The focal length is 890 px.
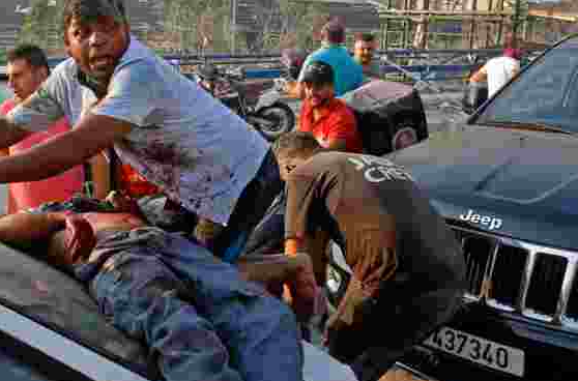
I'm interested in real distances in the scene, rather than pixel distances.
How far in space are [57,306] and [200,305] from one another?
1.29 feet

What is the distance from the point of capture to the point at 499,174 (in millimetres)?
3915

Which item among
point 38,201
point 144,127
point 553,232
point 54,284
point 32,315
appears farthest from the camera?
point 38,201

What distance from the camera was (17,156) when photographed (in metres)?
2.35

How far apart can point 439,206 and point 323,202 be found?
0.53 metres

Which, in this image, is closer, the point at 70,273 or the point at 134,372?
the point at 134,372

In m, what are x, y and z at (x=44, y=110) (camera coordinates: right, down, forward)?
(-0.89, -0.29, 3.22)

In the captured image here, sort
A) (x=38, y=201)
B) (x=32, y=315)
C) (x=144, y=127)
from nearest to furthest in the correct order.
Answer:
(x=32, y=315), (x=144, y=127), (x=38, y=201)

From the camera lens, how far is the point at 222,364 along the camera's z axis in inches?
79.4

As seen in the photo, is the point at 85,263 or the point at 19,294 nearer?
the point at 19,294

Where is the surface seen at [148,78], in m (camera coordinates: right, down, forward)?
(-0.41, -0.33, 2.61)

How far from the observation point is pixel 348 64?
807 cm

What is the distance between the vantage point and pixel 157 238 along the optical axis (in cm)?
243

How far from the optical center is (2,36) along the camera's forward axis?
41.7 m

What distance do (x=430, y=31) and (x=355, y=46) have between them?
27.6 m

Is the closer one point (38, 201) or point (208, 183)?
point (208, 183)

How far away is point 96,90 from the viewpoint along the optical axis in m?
2.83

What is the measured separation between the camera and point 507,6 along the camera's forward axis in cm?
3344

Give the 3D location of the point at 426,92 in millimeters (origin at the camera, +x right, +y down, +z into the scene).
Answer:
(3219, -2294, 21235)

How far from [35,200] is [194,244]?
2124mm

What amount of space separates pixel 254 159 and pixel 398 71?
18.6 m

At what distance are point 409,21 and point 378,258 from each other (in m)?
33.5

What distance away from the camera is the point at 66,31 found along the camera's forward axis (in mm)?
2768
